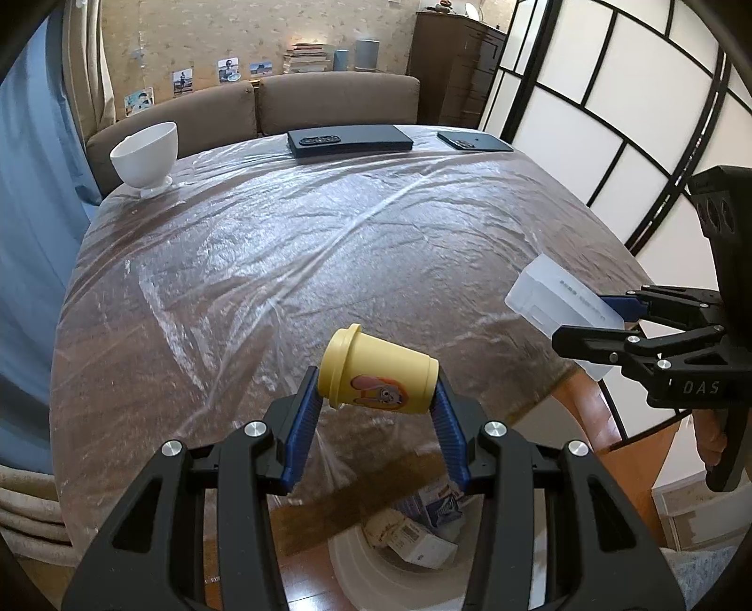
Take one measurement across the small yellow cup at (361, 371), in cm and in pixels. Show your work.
Real size ≈ 4.2 cm
Edge pixels: (321, 359), (434, 393)
Size in the image = √((434 − 321)² + (393 − 359)²) = 118 px
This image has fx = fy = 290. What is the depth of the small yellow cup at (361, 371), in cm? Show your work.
Depth = focal length × real size ÷ size in the image = 290 × 4.2 ÷ 118 = 10.3 cm
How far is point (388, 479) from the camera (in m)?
0.118
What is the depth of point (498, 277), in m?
0.206
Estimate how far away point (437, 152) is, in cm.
32.7
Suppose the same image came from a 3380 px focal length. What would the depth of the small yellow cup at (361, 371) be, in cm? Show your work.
Depth = focal length × real size ÷ size in the image = 3380 × 4.2 ÷ 118 = 120.3 cm
